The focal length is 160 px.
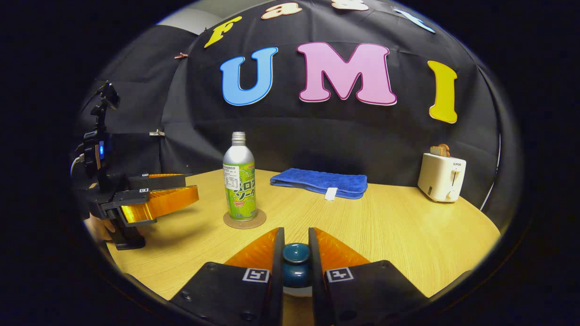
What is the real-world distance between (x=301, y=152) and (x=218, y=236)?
20.18 inches

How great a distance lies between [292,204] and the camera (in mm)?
414

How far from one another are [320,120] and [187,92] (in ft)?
2.601

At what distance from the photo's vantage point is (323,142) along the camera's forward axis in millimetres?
607

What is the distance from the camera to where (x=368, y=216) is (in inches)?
12.60

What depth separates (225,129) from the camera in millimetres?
752

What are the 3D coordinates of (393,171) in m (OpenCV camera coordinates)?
(0.440, 0.041, 0.540)

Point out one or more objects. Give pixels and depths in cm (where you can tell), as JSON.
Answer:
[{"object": "round coaster", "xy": [245, 221], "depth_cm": 29.3}, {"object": "folded blue towel", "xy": [320, 182], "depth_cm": 56.8}, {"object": "pale wooden worktop", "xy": [393, 226], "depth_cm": 25.3}, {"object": "white toaster", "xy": [441, 177]}, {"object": "bottle", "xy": [239, 179], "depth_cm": 27.4}]

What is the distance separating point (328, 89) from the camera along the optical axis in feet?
1.672

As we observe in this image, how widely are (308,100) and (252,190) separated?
0.457 m

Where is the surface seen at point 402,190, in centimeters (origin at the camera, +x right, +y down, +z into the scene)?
(45.8, 12.7, 48.8)

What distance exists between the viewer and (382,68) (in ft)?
1.265

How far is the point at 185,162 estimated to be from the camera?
69.8cm

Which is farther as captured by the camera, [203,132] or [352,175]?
[203,132]

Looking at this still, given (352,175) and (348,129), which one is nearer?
(348,129)

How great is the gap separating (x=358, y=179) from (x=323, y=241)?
0.531 meters

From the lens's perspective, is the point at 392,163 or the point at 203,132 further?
the point at 203,132

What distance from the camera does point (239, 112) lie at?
68.0cm
